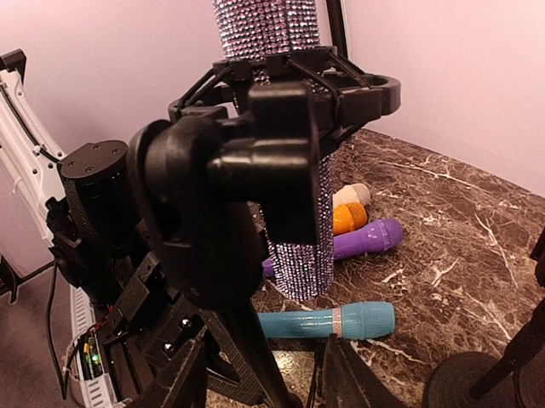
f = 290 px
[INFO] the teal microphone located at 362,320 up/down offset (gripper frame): Down: 149 millimeters.
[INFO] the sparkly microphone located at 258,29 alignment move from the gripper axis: Left: 3 millimeters, up: 104 millimeters.
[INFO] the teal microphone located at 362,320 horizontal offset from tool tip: Right: 104 millimeters.
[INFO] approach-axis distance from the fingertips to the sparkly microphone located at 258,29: 43 millimeters.
